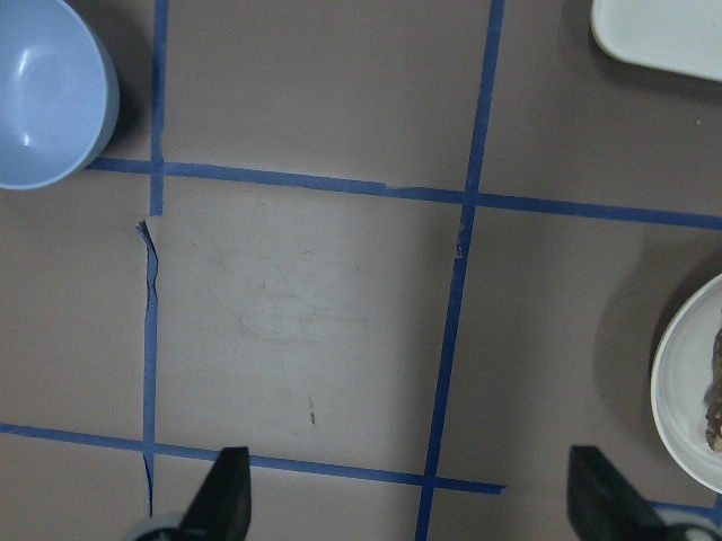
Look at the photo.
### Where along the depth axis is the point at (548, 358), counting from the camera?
41.6cm

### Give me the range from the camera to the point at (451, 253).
40.4cm

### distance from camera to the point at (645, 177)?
38.3cm

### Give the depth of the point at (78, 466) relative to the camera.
46.0cm

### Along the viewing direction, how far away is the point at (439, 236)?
40.2cm

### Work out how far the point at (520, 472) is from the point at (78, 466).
38.3cm

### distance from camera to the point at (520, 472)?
43.7cm

